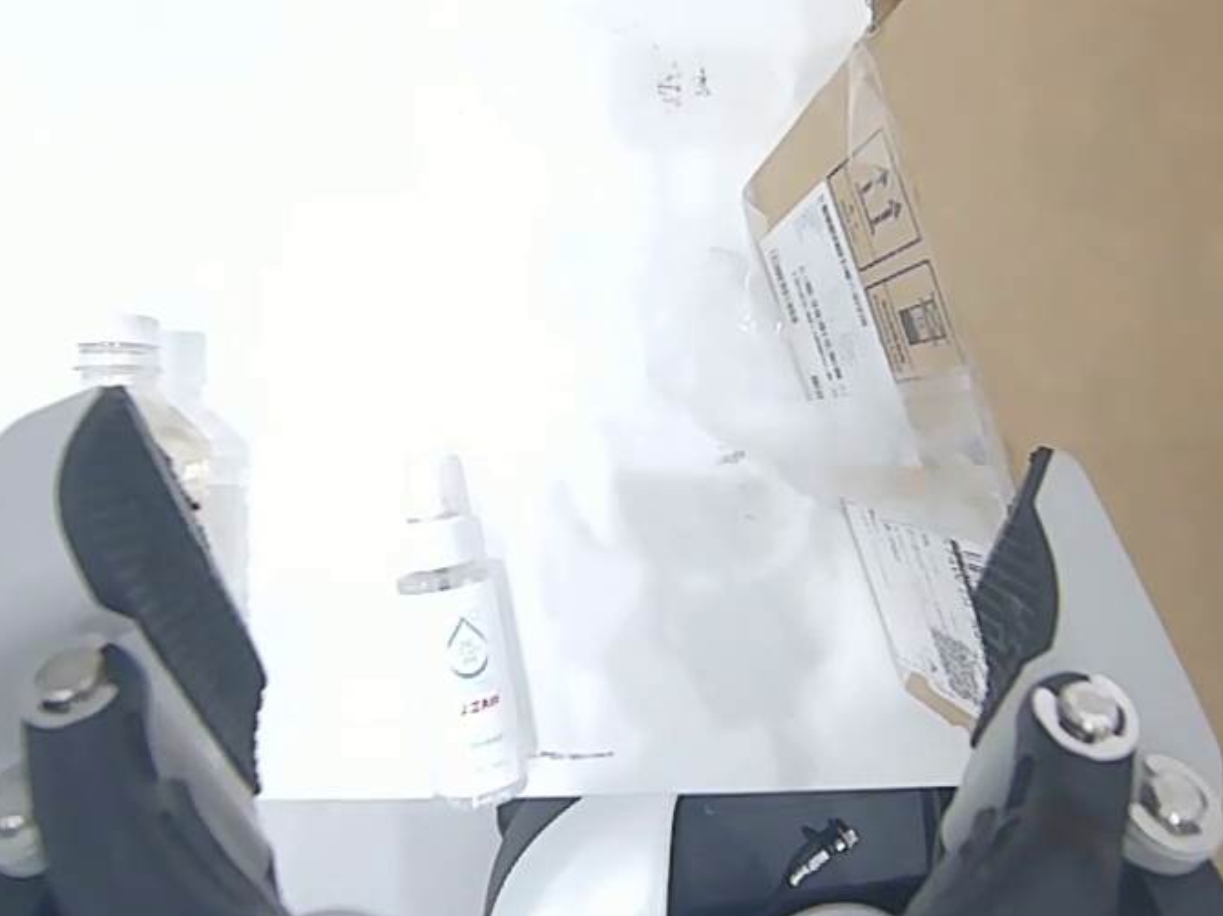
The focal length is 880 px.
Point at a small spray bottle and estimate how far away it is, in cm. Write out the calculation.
Location: (459, 645)
Endpoints: (417, 461), (489, 802)
Size in pixels = √((489 − 417)² + (802 − 461)²) = 349 px
True size ≈ 13.7 cm
Distance = focal length × true size ÷ size in pixels = 880 × 13.7 ÷ 349 = 34.5 cm
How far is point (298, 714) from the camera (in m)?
0.373
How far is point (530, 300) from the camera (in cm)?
38.2
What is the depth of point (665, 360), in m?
0.386
